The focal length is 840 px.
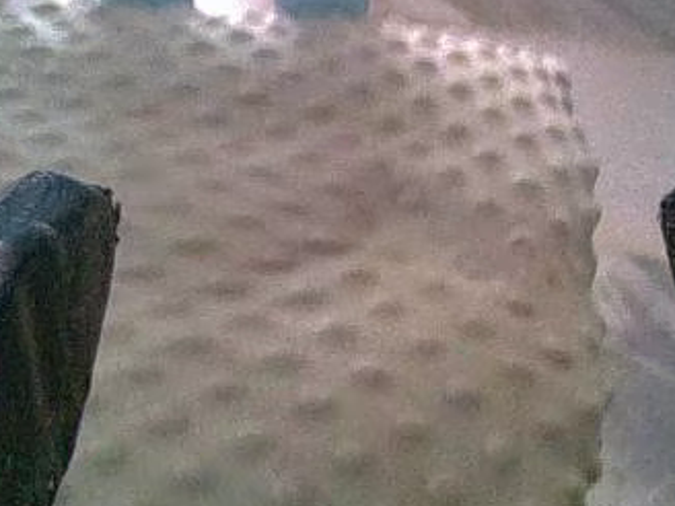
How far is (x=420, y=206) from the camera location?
30.5 cm

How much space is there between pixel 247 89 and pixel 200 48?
3.6cm

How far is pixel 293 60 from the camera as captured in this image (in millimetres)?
354

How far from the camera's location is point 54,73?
348 mm

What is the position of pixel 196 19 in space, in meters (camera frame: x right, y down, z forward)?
(-0.064, -0.107, 0.375)

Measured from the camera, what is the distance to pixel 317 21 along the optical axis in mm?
380

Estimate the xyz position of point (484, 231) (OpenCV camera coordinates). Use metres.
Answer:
(0.052, -0.008, 0.298)

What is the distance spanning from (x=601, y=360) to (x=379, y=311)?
0.07 m

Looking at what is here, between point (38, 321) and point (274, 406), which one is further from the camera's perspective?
point (274, 406)

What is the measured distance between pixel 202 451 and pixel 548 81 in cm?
22.6

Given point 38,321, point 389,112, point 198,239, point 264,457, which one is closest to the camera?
point 38,321

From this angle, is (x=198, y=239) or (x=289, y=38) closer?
(x=198, y=239)

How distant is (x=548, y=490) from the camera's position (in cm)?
24.5

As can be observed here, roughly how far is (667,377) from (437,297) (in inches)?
20.87

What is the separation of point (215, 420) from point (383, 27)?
20.9 centimetres

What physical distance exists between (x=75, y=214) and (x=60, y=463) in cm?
2.6

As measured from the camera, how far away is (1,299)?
7.0 cm

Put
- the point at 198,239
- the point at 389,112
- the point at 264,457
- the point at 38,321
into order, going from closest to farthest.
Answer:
1. the point at 38,321
2. the point at 264,457
3. the point at 198,239
4. the point at 389,112

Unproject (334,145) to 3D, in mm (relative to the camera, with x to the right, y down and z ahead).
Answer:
(-1, -42, 322)

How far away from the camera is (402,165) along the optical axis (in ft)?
1.04

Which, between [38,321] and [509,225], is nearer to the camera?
[38,321]

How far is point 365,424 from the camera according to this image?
24.9 centimetres

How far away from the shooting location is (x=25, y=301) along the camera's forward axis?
7.4cm
